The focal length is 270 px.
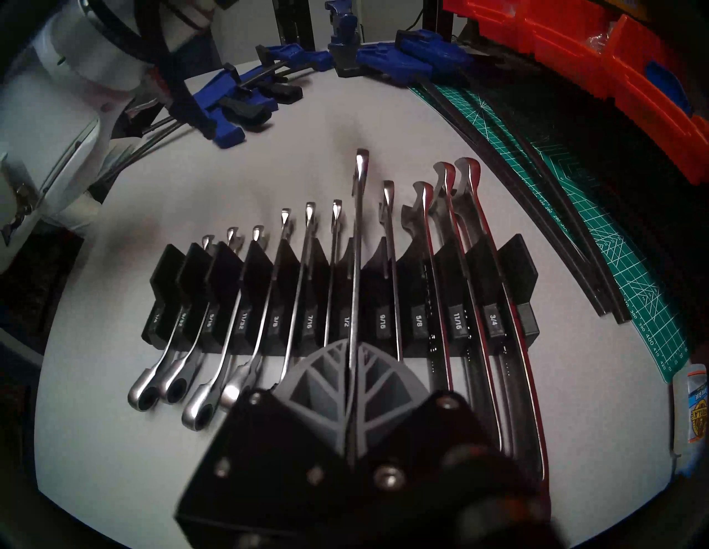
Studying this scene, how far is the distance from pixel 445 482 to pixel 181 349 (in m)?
0.15

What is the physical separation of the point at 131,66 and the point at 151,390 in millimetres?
165

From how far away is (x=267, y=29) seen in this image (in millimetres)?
1431

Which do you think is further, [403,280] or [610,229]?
[610,229]

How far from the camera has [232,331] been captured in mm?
142

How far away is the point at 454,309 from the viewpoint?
13.2 centimetres

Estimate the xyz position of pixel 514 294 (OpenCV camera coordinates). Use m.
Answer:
(0.085, 0.011, 0.132)

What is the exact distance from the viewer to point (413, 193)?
221 mm

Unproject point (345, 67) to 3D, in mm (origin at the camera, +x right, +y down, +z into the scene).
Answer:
(-7, -318, 385)

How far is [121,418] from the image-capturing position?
0.437 ft

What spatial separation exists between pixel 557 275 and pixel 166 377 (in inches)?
9.66

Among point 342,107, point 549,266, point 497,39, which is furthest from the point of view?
point 342,107

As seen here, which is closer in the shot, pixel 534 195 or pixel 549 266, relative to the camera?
pixel 549 266

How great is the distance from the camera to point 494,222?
19.6cm

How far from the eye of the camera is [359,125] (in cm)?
29.5

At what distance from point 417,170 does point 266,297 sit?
0.580ft

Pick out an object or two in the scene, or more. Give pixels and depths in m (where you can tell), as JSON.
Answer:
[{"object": "chrome combination wrench", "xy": [357, 245]}, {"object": "black wrench rack", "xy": [510, 264], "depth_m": 0.138}]

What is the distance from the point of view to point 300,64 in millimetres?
353
